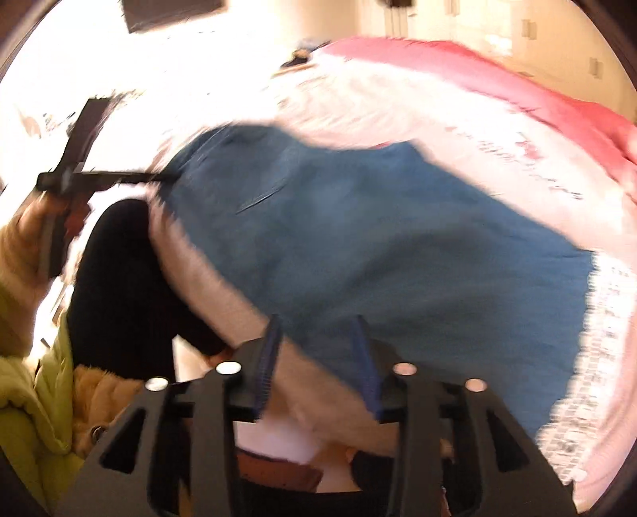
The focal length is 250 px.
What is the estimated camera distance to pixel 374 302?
0.151 metres

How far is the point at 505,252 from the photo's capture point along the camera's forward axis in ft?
0.506

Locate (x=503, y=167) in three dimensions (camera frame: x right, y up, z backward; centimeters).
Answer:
(25.8, 13.0, -24.4)

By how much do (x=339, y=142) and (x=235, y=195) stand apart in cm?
16.9

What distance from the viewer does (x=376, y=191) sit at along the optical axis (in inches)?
7.96

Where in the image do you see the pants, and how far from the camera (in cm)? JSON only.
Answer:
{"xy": [378, 239], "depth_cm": 17.8}

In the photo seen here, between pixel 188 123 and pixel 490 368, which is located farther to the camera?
pixel 188 123

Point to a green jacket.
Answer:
(32, 398)

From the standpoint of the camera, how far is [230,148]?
0.228 metres

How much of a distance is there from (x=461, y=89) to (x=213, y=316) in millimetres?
773

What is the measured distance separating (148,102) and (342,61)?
1.110 meters

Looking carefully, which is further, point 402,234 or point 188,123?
point 188,123

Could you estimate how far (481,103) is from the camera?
395mm

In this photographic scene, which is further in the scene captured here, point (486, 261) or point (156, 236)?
point (156, 236)

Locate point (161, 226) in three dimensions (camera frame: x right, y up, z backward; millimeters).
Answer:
(-205, 47, -273)

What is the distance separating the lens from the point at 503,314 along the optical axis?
0.129 m

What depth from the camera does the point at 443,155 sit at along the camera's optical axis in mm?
268

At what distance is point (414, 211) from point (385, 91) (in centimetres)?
44.3

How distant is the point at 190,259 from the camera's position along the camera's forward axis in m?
0.243
